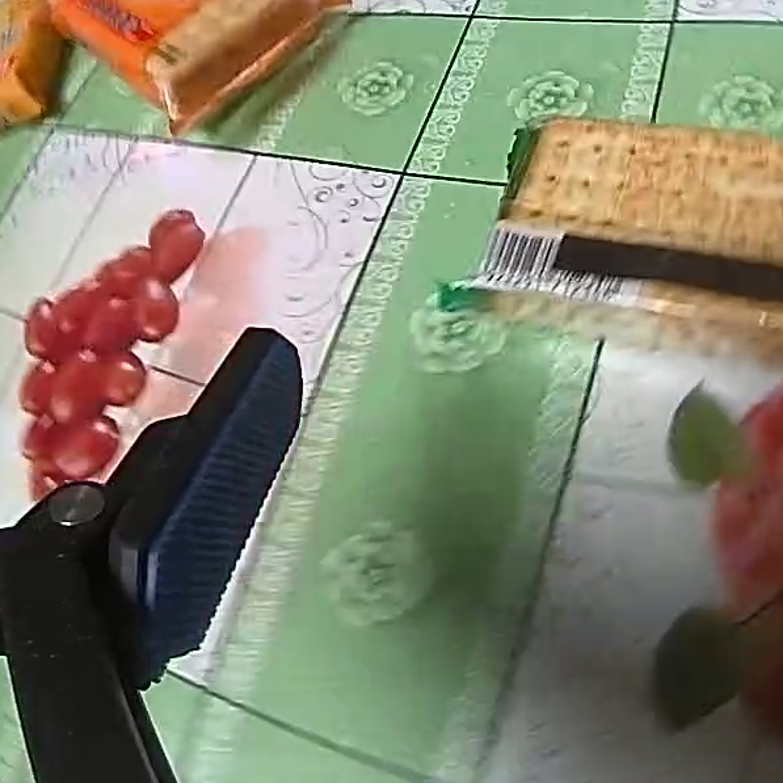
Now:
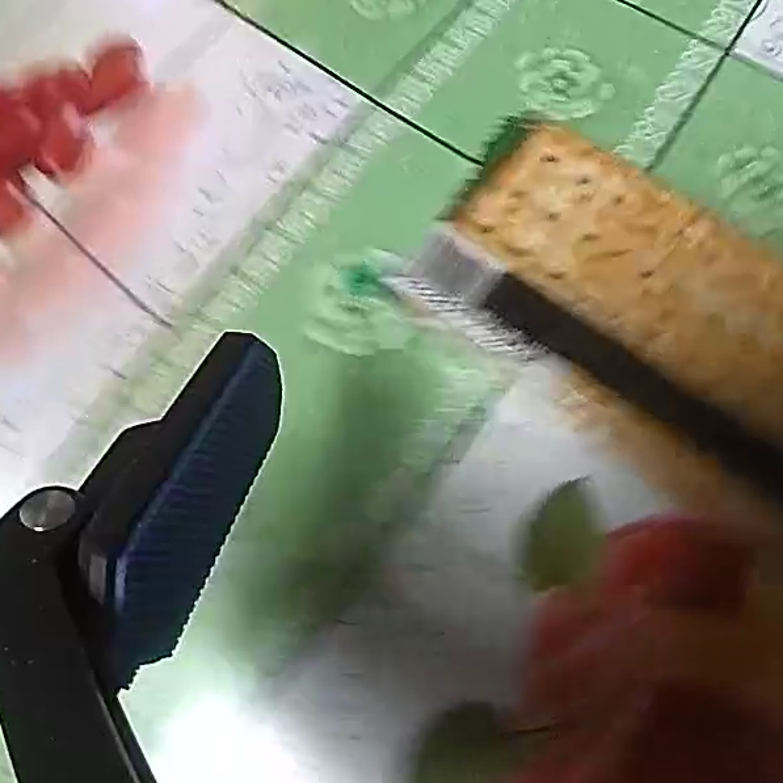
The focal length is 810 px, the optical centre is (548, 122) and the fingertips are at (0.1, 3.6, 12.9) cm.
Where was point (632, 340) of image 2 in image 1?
[687, 243]
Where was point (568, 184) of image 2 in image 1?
[585, 154]
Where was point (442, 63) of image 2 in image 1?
[446, 123]
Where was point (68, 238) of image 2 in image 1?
[185, 381]
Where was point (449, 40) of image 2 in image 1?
[444, 104]
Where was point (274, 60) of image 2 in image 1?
[308, 176]
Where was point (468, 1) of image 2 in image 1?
[448, 70]
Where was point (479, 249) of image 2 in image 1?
[534, 229]
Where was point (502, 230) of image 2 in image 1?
[548, 208]
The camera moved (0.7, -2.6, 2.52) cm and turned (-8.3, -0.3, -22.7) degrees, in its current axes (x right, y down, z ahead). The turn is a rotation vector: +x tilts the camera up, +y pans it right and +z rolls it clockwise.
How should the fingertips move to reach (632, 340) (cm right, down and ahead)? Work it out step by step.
In image 1: (687, 243)
Lens distortion: small
Corrected for the turn = (687, 243) rotated by (8.3, 0.3, 22.7) degrees = (655, 172)
Parallax in y = 172 − 340 = -168 px
Pixels from centre = 172 − 122 = 50 px
Depth = (focal length × move down − pixels from centre × move ahead) / parallax = (810 × (-2.6) − 50 × 2.52) / (-168) = (-2106 − 126) / (-168) = -2232 / (-168) = 13.3 cm
Right of the camera = (x − centre x) × depth / focal length = (632 − 548) × 13.3 / 810 = 1.4 cm
Down from the camera = (y − centre y) × depth / focal length = (340 − 122) × 13.3 / 810 = 3.6 cm
Offset = (right, down, depth) − fingertips = (1.4, 3.6, 13.3) − (0.1, 3.6, 12.9) = (1.3, 0.0, 0.4) cm
If I closed now, would that point be between the fingertips? yes
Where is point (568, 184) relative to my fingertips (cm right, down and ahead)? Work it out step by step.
In image 1: (585, 154)
Lens distortion: small
Corrected for the turn = (585, 154) rotated by (8.3, 0.3, 22.7) degrees = (597, 52)
Parallax in y = 52 − 184 = -132 px
Pixels from centre = 52 − 122 = -70 px
Depth = (focal length × move down − pixels from centre × move ahead) / parallax = (810 × (-2.6) − (-70) × 2.52) / (-132) = (-2106 − (-176.4)) / (-132) = -1929.6 / (-132) = 14.6 cm
Right of the camera = (x − centre x) × depth / focal length = (568 − 548) × 14.6 / 810 = 0.4 cm
Down from the camera = (y − centre y) × depth / focal length = (184 − 122) × 14.6 / 810 = 1.1 cm
Offset = (right, down, depth) − fingertips = (0.4, 1.1, 14.6) − (0.1, 3.6, 12.9) = (0.3, -2.5, 1.7) cm
If I closed now, would that point be between the fingertips? no
